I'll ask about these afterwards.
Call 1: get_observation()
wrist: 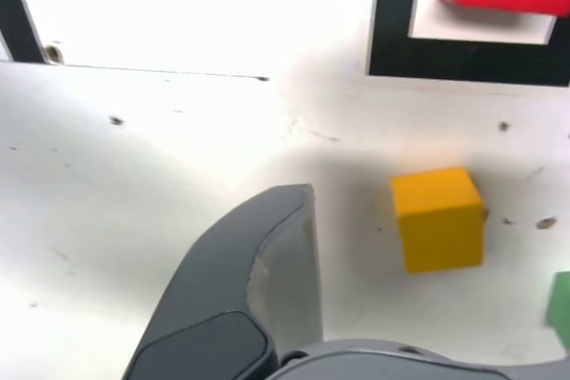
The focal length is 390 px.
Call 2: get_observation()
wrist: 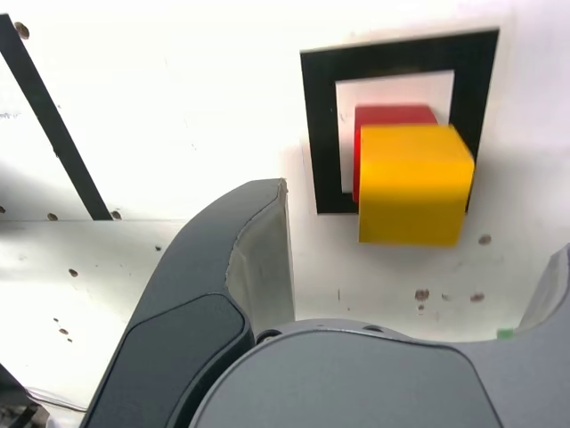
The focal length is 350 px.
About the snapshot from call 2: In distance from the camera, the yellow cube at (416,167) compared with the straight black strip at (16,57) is closer.
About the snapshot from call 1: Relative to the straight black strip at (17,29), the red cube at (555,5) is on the right in the image.
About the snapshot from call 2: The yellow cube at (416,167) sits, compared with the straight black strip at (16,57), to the right in the photo.
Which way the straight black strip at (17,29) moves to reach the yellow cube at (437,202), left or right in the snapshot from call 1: right.
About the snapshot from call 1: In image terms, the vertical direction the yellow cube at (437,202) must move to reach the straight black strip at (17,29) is up.
